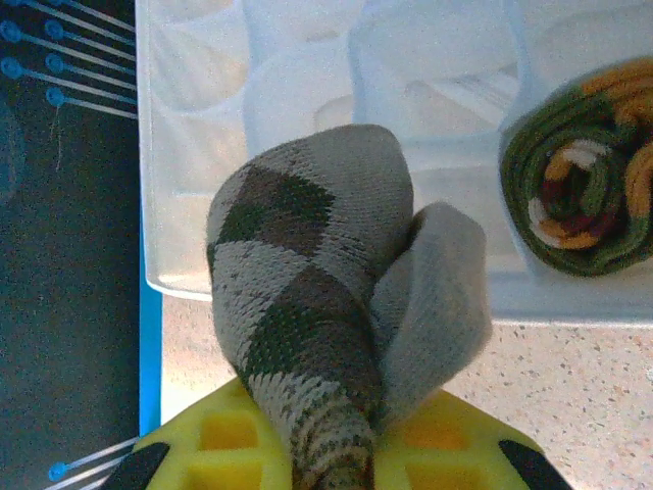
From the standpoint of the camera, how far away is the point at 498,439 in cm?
6.3

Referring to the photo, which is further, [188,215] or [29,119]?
[29,119]

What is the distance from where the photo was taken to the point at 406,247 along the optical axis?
88mm

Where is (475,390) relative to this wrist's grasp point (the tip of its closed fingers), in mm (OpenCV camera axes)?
(92, 55, 158)

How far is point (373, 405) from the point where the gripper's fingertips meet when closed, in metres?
0.028

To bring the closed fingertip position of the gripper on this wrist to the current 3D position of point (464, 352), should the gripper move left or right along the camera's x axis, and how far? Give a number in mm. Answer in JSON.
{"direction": "right", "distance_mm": 23}

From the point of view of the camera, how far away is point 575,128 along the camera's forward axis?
135 millimetres

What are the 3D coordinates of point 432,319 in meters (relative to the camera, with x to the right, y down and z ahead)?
(0.019, 0.012, 0.071)

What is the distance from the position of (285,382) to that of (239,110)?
0.735 feet

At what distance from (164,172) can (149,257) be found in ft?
0.208

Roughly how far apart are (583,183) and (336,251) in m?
0.101

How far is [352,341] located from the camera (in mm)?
71

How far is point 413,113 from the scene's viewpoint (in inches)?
7.86

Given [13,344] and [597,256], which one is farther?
[13,344]

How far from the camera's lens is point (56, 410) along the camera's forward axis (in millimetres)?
468

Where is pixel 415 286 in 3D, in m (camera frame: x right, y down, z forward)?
(0.016, 0.007, 0.075)

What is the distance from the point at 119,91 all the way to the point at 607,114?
21.07 inches

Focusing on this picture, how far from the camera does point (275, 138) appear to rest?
0.238m

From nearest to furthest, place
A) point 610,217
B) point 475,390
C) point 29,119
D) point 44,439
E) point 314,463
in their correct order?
point 314,463 < point 610,217 < point 475,390 < point 29,119 < point 44,439

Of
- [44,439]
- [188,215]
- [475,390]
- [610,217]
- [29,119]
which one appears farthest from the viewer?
[44,439]

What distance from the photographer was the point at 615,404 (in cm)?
20.7

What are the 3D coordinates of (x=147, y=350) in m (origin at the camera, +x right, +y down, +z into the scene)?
(-0.238, 0.133, 0.522)

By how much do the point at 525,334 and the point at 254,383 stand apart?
0.210m

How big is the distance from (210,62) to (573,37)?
21.4 centimetres

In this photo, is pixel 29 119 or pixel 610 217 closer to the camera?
pixel 610 217

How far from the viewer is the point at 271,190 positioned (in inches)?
3.31

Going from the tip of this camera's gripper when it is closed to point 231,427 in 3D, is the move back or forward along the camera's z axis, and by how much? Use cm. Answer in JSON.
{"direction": "back", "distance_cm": 2.2}
